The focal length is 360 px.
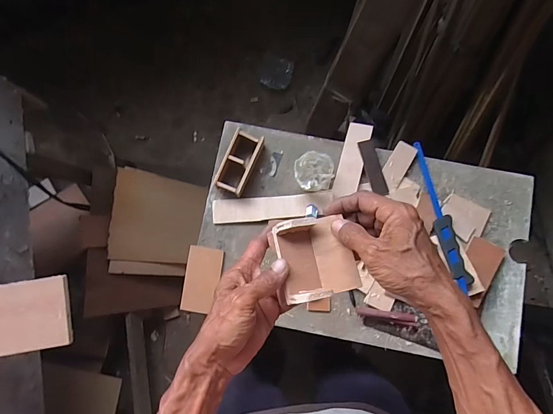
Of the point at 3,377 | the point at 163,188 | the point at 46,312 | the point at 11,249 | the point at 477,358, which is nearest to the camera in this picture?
the point at 477,358

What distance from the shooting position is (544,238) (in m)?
1.109

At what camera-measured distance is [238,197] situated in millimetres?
640

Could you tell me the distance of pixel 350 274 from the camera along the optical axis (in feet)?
1.170

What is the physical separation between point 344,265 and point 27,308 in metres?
0.405

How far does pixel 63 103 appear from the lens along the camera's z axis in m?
1.289

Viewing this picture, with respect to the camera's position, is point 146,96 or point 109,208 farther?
point 146,96

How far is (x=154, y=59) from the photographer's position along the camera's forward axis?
4.079 ft

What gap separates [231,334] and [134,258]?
2.586 feet

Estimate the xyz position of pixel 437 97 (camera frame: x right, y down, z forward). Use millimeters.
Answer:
(430, -294, 949)

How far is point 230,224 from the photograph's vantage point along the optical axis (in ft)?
2.091

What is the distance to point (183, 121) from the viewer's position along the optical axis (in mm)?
1254

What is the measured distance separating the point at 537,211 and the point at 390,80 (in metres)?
0.619

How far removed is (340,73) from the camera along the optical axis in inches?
33.15

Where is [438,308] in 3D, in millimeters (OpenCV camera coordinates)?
(136, 85, 298)

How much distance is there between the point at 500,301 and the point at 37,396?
0.806 m

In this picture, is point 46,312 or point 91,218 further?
point 91,218

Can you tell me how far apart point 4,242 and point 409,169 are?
70.8 cm

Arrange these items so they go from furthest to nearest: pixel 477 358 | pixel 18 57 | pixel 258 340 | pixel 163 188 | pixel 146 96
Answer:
pixel 18 57 > pixel 146 96 > pixel 163 188 > pixel 258 340 > pixel 477 358

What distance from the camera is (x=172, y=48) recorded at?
1.248 metres

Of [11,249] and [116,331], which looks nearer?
[11,249]

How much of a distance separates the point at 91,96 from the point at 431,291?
1.322 m

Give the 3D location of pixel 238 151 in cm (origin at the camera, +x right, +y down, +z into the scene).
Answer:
(-6.8, -10.1, 64.2)
